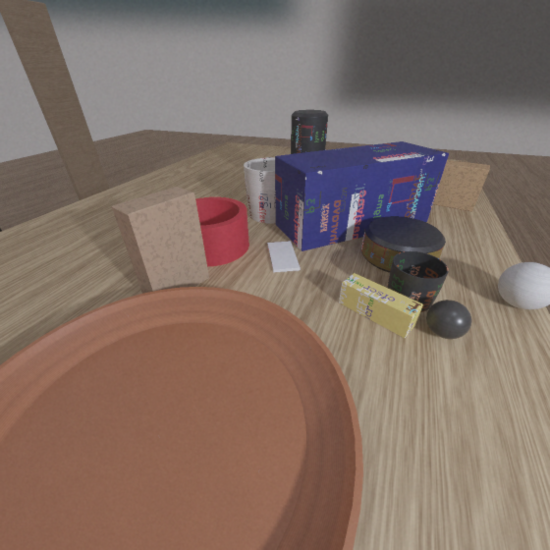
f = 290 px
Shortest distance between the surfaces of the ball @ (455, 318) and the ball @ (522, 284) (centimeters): 5.8 cm
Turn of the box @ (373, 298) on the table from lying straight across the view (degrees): 44°
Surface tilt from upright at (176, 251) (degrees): 0°
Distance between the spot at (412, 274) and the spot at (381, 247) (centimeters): 4.1 cm
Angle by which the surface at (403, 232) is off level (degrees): 0°
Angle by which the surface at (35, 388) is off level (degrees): 30°
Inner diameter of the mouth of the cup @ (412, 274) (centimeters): 4.4 cm
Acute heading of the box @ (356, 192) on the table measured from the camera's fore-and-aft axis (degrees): 67°
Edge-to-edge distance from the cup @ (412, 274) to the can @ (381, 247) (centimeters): 1.3 cm
